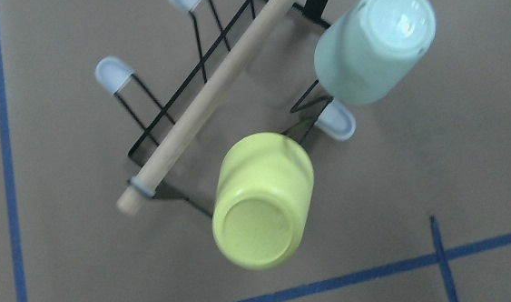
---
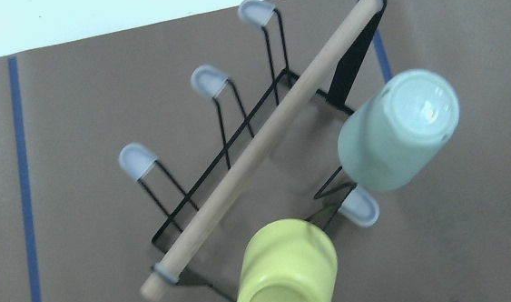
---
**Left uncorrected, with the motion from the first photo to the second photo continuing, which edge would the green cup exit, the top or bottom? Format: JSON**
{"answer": "bottom"}

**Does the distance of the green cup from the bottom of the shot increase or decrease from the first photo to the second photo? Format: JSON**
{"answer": "decrease"}

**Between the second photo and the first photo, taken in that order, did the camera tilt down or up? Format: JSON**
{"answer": "down"}

